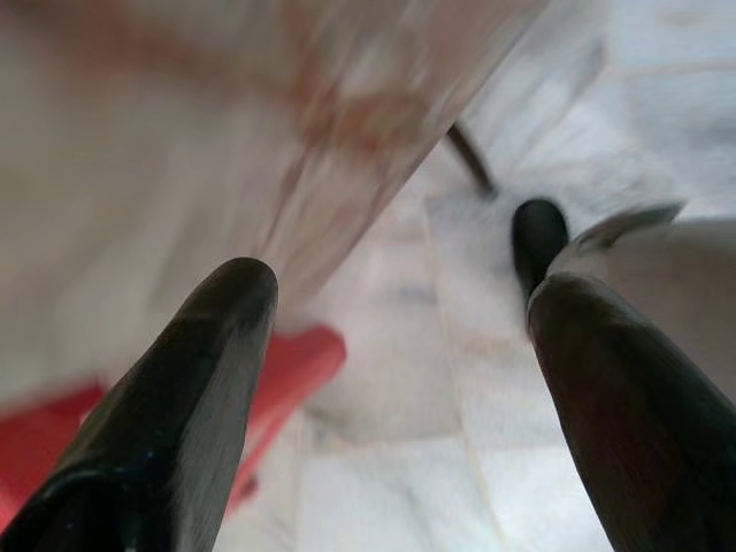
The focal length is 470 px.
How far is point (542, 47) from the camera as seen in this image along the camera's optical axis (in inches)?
22.81

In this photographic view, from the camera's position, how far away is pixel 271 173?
208 mm

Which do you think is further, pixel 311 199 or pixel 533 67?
pixel 533 67

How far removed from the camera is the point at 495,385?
2.077ft

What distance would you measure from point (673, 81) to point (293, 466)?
2.403ft

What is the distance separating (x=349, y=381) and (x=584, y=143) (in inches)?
17.73

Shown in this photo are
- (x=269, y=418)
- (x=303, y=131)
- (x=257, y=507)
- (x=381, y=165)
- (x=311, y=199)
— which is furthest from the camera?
(x=257, y=507)

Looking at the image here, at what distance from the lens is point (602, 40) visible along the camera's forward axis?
0.563 meters

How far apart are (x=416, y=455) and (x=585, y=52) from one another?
0.577m

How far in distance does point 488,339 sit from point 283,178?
1.558ft

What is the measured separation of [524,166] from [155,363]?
0.603 meters

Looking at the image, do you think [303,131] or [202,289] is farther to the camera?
[303,131]

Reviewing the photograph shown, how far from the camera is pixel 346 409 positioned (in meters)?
0.690

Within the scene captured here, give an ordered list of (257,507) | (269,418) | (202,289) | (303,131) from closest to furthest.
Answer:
(202,289)
(303,131)
(269,418)
(257,507)

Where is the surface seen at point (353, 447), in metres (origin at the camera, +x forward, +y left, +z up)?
(0.693, 0.028, -0.252)

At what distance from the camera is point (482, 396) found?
2.095 ft

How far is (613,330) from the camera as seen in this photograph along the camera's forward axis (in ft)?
0.249

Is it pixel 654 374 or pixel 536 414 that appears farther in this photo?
pixel 536 414

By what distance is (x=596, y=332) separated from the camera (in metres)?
0.078

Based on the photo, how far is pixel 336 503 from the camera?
2.334ft

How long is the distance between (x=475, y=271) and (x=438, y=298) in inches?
2.42

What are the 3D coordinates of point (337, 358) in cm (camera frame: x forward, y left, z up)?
(68.2, 5.1, -11.7)

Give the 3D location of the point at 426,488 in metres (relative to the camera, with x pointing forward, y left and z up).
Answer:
(0.671, -0.077, -0.303)
